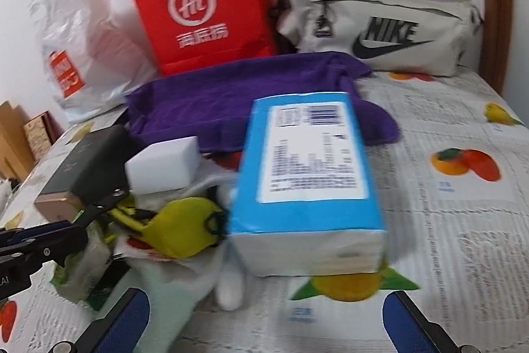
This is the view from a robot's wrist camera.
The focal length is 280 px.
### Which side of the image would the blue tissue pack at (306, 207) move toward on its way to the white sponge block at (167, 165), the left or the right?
Left.

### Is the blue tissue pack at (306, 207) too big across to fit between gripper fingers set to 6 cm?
Yes.

